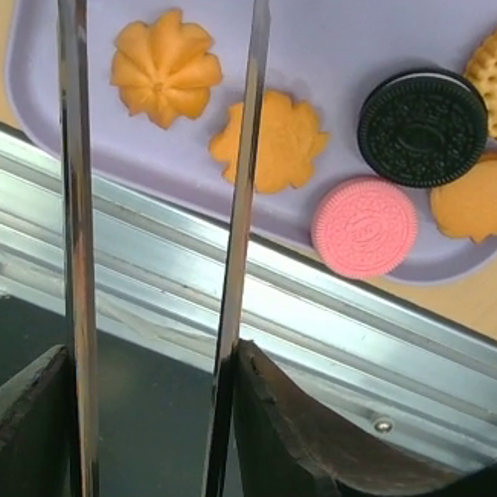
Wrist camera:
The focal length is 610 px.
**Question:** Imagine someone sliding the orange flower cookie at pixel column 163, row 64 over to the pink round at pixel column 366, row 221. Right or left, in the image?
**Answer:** Right

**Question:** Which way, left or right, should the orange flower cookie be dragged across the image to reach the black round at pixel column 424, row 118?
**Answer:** Right

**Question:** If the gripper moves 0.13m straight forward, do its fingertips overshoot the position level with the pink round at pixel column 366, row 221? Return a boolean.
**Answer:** True

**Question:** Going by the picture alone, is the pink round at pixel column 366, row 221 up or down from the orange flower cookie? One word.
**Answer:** Down

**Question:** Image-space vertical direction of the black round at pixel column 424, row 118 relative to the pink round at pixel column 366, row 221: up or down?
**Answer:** Up

